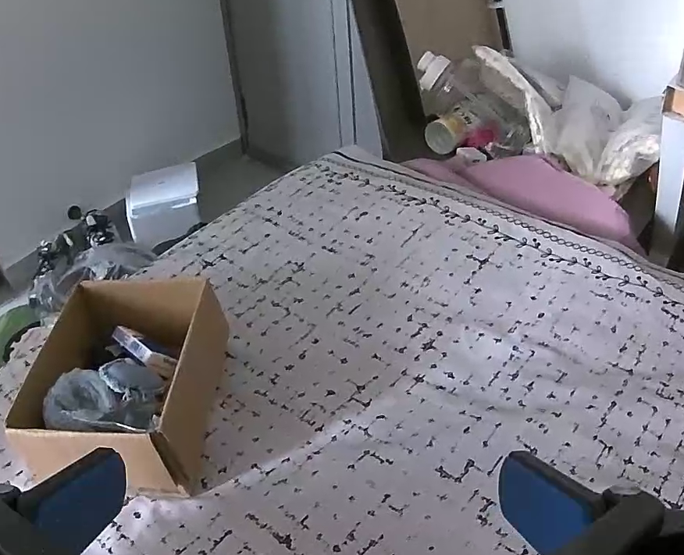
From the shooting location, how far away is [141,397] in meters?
0.492

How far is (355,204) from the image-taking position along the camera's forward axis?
0.803m

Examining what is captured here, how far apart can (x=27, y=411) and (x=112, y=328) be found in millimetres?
162

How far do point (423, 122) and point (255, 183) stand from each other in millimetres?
933

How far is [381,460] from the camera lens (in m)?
0.477

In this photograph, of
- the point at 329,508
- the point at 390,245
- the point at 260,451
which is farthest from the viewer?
the point at 390,245

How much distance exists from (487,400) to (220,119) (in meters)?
1.576

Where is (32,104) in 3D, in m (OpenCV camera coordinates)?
(-0.811, -0.471, 1.344)

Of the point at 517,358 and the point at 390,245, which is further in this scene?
the point at 390,245

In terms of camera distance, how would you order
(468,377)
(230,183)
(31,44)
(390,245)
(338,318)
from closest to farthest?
(468,377)
(338,318)
(390,245)
(31,44)
(230,183)

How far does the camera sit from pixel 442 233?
0.739 metres

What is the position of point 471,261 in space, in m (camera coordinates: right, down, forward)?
(0.156, -0.020, 0.693)

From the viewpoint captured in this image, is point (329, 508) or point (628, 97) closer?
point (329, 508)

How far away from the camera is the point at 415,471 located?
46.9 cm

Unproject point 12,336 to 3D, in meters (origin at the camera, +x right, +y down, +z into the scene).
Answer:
(-0.842, 0.141, 1.321)

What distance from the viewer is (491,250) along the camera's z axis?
2.316 feet

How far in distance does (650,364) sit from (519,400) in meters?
0.161

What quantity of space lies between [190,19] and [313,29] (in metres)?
0.407

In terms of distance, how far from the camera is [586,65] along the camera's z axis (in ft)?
3.474

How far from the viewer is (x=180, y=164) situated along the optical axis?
1.817 meters

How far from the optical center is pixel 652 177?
33.20 inches

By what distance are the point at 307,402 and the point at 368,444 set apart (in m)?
0.083
